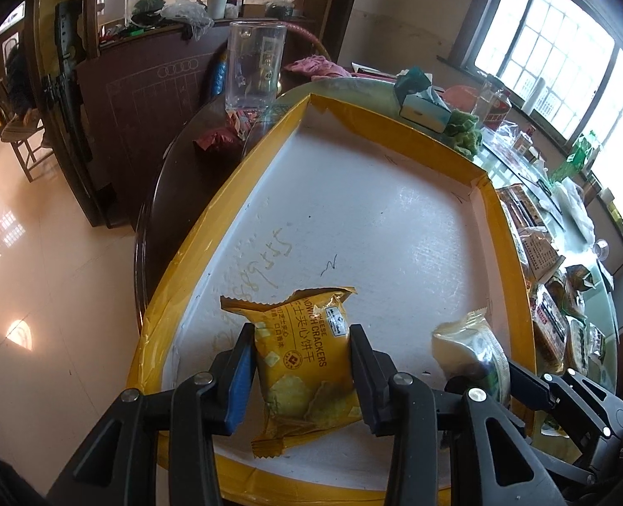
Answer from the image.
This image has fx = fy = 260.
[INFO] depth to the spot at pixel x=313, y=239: 17.7 cm
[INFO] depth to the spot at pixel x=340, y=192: 21.1 cm
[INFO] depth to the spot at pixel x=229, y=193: 14.3 cm
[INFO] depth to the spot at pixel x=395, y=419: 6.4 cm
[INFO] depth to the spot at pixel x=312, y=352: 10.0 cm
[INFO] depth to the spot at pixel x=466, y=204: 25.6 cm
